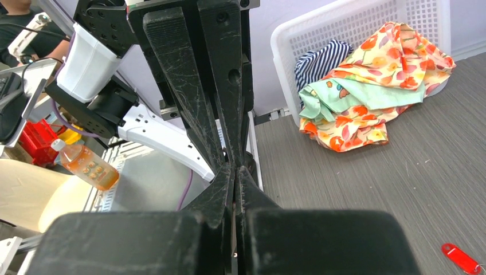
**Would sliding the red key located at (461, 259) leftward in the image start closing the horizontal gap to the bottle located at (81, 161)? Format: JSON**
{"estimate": "yes"}

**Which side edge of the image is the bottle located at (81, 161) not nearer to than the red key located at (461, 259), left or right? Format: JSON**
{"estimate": "right"}

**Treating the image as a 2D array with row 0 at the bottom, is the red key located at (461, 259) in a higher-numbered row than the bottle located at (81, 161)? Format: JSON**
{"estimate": "no"}

